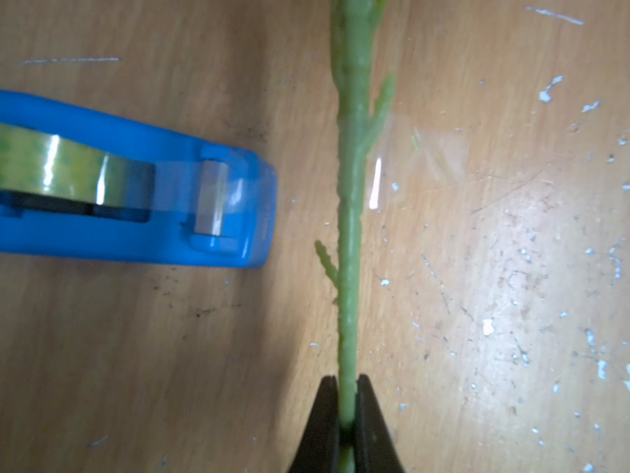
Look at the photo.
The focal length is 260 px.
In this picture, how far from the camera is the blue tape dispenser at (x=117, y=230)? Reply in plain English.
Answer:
Relative to the camera, the blue tape dispenser at (x=117, y=230) sits at a depth of 107 mm.
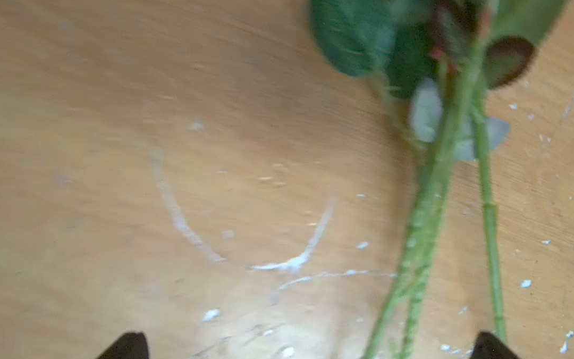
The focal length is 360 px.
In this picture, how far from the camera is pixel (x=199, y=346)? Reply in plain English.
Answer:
Relative to the camera, pixel (x=199, y=346) sits at a depth of 201 mm.
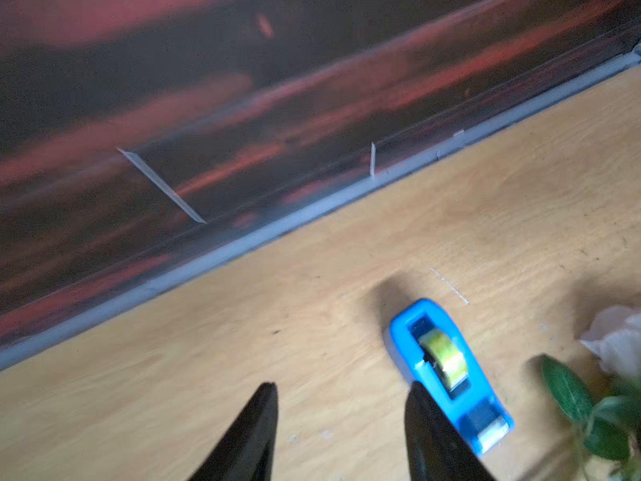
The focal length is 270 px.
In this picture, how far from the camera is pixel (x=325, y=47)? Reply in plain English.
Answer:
Relative to the camera, pixel (x=325, y=47) sits at a depth of 198 mm.
